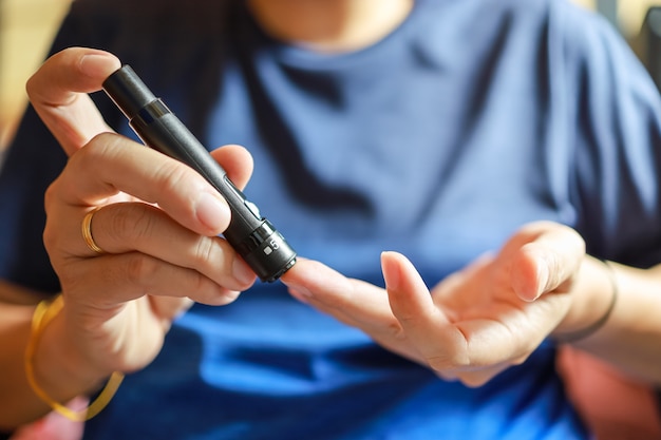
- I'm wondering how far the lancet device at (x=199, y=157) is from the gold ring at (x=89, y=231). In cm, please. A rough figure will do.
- roughly 5 centimeters
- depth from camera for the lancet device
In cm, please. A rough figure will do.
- roughly 33 centimeters
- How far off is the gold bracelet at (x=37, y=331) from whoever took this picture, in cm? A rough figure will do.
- roughly 41 centimeters
